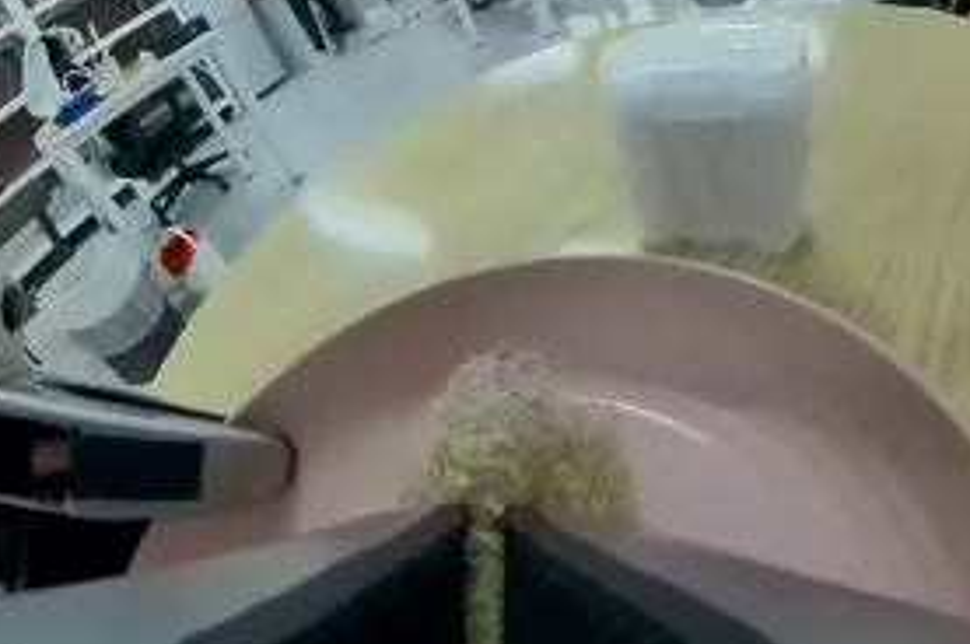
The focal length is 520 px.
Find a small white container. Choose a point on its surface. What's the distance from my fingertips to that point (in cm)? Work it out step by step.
Where the fingertips would meet: at (455, 499), depth ≈ 10.7 cm
Small white container: at (712, 131), depth ≈ 16.0 cm
Forward = object depth - fingertip depth = 16.0 - 10.7 = 5.3 cm
Right of the fingertips ≈ 7.9 cm
Down from the fingertips ≈ -9.2 cm
Total distance = √(forward² + right² + down²) = √(5.3² + 7.9² + (-9.2)²) = 13.2 cm
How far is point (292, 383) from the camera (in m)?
0.181
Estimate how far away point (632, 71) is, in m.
0.169
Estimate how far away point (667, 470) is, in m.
0.134
